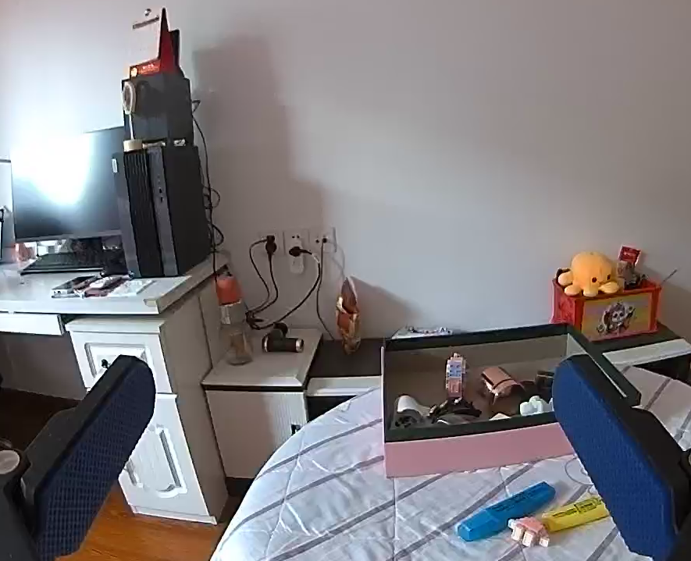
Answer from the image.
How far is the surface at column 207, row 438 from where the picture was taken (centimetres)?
It's roughly 131.0 centimetres from the lens.
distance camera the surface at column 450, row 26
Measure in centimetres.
I'd say 135.5 centimetres.
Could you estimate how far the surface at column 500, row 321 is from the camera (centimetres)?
About 157.3 centimetres from the camera.
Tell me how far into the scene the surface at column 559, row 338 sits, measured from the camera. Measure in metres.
Looks like 0.654 metres.
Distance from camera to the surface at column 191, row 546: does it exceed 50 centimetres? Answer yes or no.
Yes.
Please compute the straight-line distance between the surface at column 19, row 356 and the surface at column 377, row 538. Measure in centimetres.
approx 213.5 centimetres
